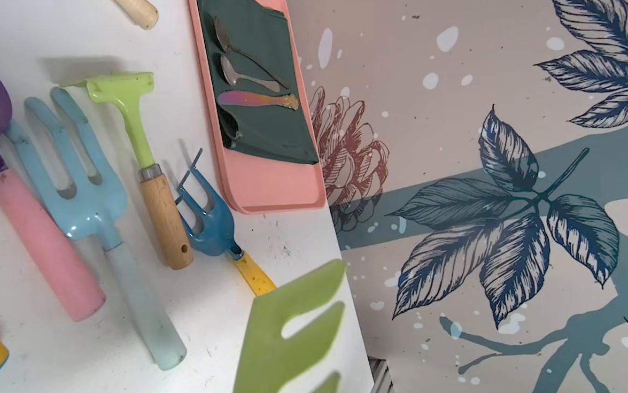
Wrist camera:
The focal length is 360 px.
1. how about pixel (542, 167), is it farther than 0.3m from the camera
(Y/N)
Y
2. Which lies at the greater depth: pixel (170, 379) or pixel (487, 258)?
pixel (487, 258)
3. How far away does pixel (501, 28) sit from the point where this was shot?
0.619m
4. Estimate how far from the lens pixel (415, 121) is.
0.679m
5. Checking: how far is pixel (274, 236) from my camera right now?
0.476m
